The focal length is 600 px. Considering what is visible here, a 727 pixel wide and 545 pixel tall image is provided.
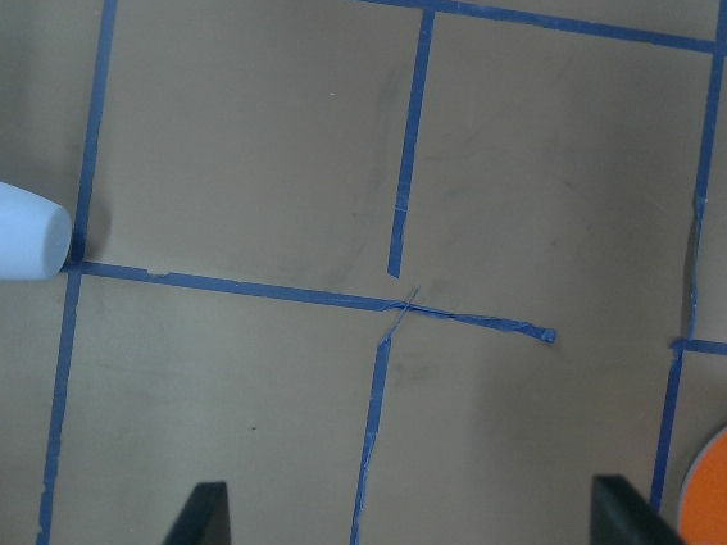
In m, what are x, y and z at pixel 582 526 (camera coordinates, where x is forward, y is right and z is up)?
(0.478, 0.177, -0.205)

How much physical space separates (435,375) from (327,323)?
0.094 metres

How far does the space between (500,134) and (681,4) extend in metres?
0.176

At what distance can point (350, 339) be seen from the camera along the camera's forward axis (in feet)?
1.527

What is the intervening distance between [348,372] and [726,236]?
320 millimetres

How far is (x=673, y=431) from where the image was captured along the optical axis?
47.9cm

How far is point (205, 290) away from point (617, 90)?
0.357 metres

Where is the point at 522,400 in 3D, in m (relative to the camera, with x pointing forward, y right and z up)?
(0.473, 0.126, -0.102)

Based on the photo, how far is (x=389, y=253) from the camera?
46.5 cm

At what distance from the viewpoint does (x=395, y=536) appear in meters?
0.472

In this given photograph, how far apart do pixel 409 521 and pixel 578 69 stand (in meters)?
0.380

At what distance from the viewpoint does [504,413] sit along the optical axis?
0.473m

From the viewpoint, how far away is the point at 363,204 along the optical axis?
463 millimetres

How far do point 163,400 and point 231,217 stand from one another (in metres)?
0.152

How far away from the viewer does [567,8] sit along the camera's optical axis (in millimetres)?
465

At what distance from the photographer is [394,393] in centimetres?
46.8

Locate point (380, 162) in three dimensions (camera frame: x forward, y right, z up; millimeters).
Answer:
(462, 13, 85)

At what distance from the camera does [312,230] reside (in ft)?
1.515
